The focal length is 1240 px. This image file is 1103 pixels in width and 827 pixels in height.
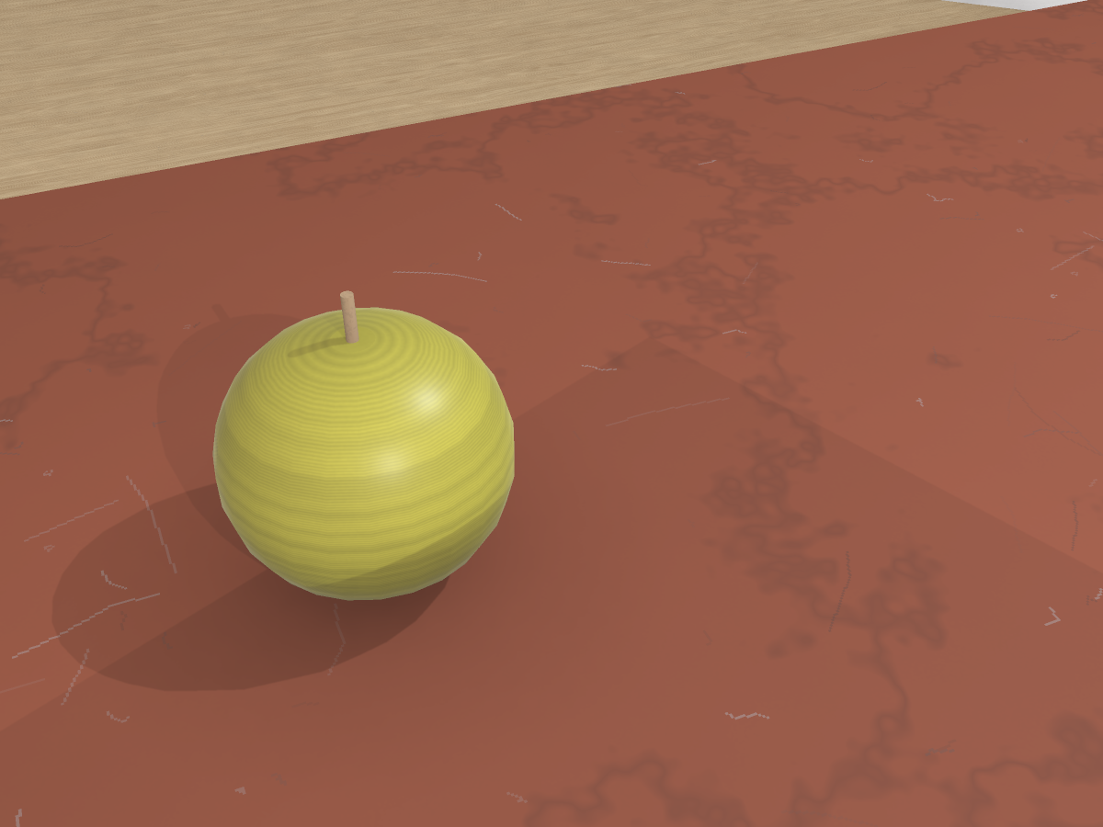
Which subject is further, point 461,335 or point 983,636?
point 461,335

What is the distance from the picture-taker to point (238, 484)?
0.23 metres

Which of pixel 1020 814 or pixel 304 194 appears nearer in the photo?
pixel 1020 814

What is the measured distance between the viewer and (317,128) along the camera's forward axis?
2.47 meters

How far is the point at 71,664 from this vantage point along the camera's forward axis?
248mm

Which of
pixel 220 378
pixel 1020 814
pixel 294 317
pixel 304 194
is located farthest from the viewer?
pixel 304 194

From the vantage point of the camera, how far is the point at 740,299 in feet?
1.16

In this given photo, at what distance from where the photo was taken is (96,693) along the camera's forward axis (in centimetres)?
24.2

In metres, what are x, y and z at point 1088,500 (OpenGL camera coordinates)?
(0.123, -0.020, -0.284)

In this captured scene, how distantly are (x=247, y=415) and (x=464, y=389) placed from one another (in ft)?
0.14

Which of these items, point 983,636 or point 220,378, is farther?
point 220,378

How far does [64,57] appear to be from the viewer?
277.4 centimetres

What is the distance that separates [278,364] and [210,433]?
78mm

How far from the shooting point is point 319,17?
2956 millimetres

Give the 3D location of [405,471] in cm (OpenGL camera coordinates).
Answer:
(-2.7, -1.1, -22.7)

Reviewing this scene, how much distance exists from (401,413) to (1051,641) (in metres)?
0.14

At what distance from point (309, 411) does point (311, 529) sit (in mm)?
22

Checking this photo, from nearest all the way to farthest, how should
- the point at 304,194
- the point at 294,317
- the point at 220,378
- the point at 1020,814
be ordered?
the point at 1020,814 → the point at 220,378 → the point at 294,317 → the point at 304,194

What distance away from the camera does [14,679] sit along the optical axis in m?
0.24

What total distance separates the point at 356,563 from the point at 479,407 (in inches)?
1.48

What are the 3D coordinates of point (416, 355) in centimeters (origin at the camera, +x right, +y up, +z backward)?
(-2.6, 1.1, -23.7)

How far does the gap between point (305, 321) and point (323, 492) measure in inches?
1.65

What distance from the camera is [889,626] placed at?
25.4 centimetres
